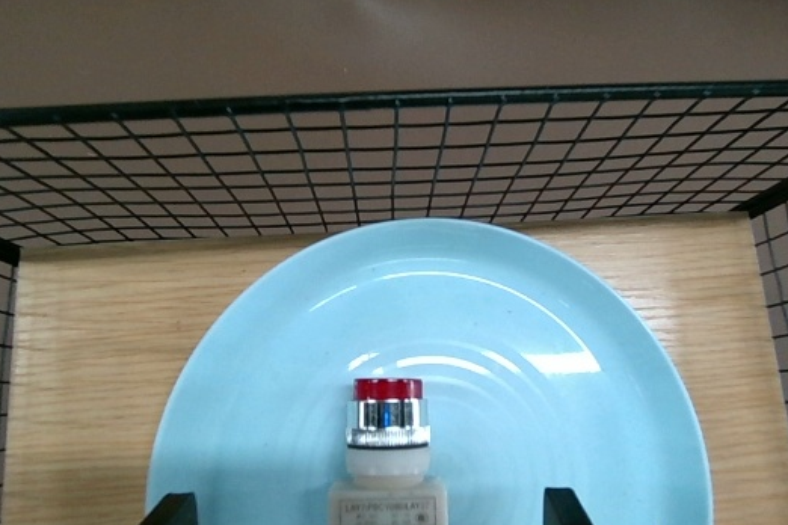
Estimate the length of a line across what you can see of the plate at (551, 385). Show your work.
Real size ≈ 17.9 cm
Edges: (159, 428), (698, 428)
Size in the image = 698 − 159 = 539 px
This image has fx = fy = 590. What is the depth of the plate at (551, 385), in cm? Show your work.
Distance = focal length × real size / size in the image = 590 × 17.9 / 539 = 19.6 cm
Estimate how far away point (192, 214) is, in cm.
20.9
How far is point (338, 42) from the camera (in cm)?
42.2
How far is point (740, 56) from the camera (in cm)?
44.2
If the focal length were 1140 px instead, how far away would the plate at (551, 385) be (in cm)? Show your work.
Distance = focal length × real size / size in the image = 1140 × 17.9 / 539 = 37.9 cm
